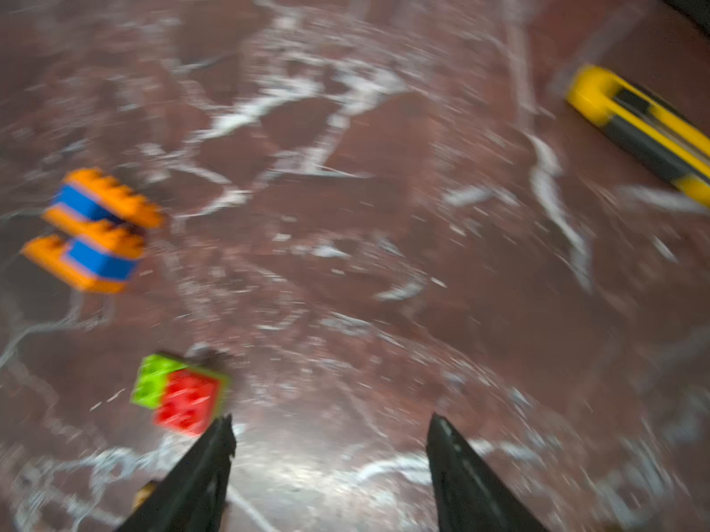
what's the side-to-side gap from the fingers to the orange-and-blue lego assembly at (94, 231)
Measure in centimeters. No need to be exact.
18 cm to the left
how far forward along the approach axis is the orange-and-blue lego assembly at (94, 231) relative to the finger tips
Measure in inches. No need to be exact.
Around 6 in
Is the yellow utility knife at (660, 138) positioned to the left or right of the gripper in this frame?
Right
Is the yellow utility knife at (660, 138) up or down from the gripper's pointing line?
Up
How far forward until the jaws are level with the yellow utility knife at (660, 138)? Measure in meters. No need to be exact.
Around 0.16 m
